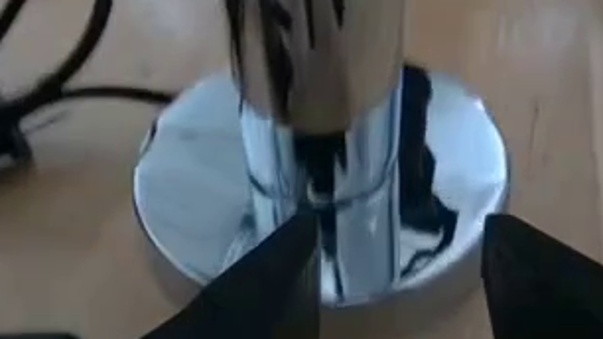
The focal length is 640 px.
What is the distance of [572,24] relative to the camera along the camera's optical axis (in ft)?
0.771

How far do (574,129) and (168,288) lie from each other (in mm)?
128

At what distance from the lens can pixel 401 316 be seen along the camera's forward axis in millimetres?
152

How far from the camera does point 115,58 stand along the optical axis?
0.245 meters

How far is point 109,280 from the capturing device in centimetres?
17.1

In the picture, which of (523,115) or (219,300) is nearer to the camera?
(219,300)

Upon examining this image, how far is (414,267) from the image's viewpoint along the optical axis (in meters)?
0.147

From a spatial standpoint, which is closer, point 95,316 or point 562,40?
point 95,316

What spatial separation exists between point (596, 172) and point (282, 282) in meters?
0.131

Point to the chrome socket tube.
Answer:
(310, 40)

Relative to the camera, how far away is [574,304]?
7.3 cm

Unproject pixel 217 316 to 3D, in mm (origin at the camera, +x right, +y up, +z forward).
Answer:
(-9, -16, 72)

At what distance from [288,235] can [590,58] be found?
0.167 meters

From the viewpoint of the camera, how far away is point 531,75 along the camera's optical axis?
213 mm

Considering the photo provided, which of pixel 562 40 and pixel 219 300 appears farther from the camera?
pixel 562 40

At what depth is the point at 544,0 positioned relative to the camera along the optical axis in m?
0.249

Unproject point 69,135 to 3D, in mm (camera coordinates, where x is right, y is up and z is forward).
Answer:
(-75, 12, 213)

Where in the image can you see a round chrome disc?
(440, 176)

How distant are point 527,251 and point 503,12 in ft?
0.587
